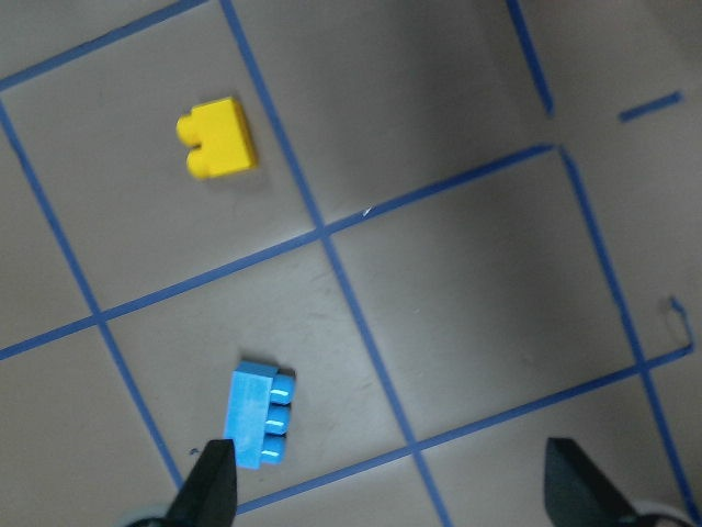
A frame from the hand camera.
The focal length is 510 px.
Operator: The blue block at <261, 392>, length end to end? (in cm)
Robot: 9.9
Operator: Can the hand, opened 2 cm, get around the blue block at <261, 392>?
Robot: no
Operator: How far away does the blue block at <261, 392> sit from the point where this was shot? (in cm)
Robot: 47.7
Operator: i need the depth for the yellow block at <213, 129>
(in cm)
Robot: 44.6
